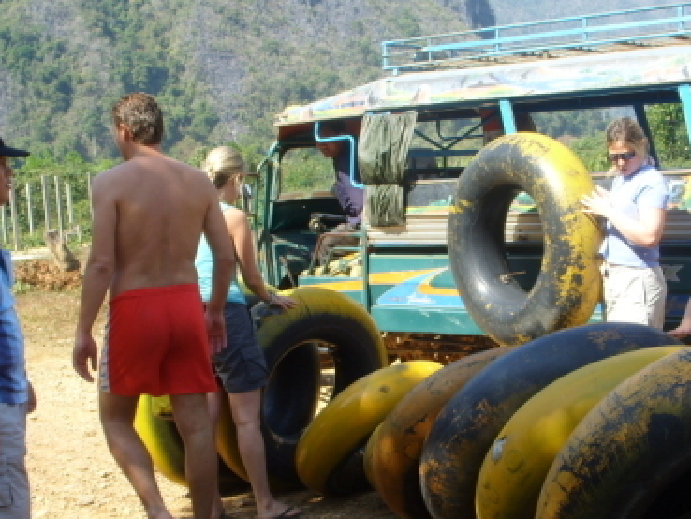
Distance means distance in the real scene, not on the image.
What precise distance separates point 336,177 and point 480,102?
1611 mm

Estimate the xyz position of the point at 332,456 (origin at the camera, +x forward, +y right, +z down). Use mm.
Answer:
(5136, -60, 895)

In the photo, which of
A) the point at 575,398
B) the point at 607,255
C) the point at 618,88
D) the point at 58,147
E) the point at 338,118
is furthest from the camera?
the point at 58,147

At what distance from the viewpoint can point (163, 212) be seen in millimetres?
4316

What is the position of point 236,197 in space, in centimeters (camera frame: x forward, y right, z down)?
(514, -48, -28)

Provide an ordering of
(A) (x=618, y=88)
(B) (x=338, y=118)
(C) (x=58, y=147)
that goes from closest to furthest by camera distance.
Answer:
(A) (x=618, y=88) < (B) (x=338, y=118) < (C) (x=58, y=147)

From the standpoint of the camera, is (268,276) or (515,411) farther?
(268,276)

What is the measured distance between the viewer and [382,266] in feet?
25.2

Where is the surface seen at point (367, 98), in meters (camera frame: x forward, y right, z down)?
(8.14, 0.16, -1.15)

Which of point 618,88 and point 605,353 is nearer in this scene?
point 605,353

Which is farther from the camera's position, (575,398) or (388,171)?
(388,171)

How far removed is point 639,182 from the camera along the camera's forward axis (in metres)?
5.34

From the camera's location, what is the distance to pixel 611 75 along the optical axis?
6.72 metres

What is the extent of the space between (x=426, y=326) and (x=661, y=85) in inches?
85.1

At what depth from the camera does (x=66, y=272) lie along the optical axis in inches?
629

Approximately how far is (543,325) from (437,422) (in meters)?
2.07

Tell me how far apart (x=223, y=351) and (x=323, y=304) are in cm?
93

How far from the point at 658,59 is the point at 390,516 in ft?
10.7

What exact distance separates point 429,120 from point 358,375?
8.39 ft

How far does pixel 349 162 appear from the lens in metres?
8.49

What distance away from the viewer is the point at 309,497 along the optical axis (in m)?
5.41

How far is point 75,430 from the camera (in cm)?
709

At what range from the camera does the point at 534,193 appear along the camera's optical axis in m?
6.11
